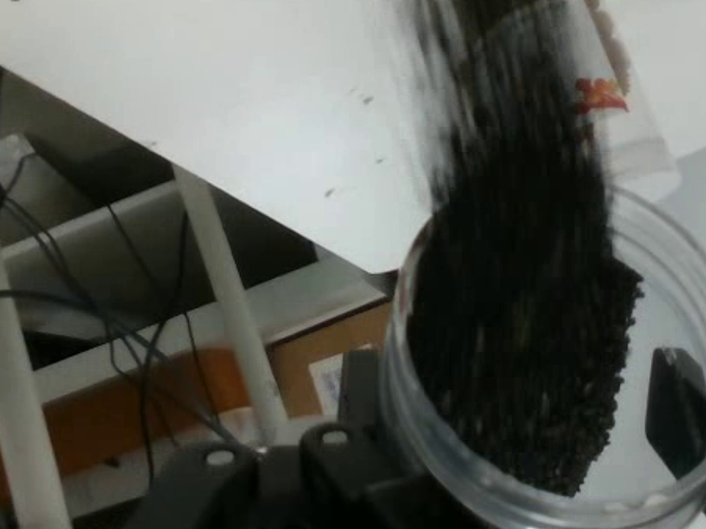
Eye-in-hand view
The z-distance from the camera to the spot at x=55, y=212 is 161.3 centimeters.
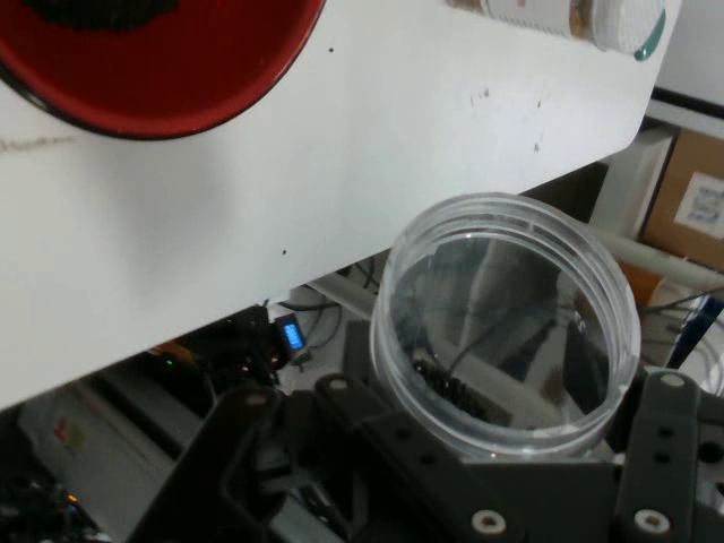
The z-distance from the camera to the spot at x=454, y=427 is 15.8 centimeters.
